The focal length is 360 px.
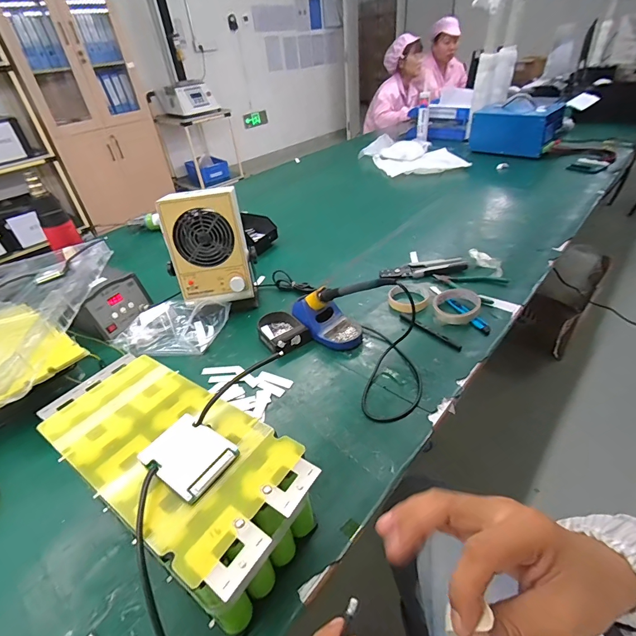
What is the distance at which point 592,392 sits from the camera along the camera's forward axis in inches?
60.06

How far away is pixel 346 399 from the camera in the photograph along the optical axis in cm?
56.9

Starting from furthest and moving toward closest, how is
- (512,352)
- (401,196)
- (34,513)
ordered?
1. (512,352)
2. (401,196)
3. (34,513)

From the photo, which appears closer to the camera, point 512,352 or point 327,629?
point 327,629

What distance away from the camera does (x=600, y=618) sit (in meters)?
0.222

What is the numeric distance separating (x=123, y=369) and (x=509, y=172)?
1.398m

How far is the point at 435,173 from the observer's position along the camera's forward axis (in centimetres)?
133.2

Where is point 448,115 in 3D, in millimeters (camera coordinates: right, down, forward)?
(575, -895, 1606)

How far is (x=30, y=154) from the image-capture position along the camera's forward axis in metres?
2.163

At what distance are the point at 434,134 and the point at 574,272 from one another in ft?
2.844

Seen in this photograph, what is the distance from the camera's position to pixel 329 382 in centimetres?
60.0

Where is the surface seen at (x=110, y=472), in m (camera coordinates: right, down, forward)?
(-0.199, 0.148, 0.348)

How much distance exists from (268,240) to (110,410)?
2.201 feet

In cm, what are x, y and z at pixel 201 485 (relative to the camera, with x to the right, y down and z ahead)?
(-10.3, 14.7, 31.9)

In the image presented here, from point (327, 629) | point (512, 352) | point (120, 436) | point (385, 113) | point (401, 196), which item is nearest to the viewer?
point (327, 629)

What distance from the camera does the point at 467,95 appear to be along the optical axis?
4.988 ft

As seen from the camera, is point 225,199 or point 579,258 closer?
point 225,199

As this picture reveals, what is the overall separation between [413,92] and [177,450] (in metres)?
2.324

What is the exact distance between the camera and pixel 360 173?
1.429 m

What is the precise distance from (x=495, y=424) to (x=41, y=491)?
159.3 centimetres

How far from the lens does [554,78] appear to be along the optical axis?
2.183 metres

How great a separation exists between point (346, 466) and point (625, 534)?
11.41 inches

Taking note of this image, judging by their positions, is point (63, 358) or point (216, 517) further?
point (63, 358)
